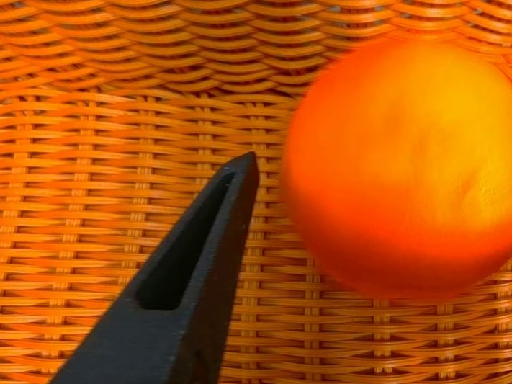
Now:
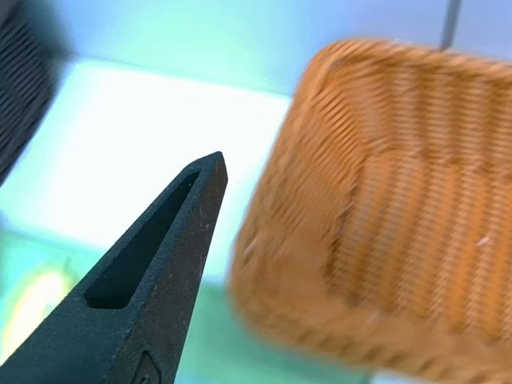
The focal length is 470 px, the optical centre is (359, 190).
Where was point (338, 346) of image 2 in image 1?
out of view
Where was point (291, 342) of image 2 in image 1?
out of view
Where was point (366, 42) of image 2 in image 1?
out of view
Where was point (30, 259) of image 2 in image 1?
out of view
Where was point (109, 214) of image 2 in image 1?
out of view
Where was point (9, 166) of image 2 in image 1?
out of view
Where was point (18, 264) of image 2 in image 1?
out of view
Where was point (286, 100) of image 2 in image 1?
out of view
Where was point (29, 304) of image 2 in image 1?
out of view
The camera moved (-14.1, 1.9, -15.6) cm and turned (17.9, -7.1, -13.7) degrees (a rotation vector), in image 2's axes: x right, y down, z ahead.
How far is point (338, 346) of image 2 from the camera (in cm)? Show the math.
In image 1: out of view, so can't triangulate
Estimated depth ≈ 22.8 cm
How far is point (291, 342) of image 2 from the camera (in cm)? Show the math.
In image 1: out of view, so can't triangulate
Estimated depth ≈ 23.0 cm
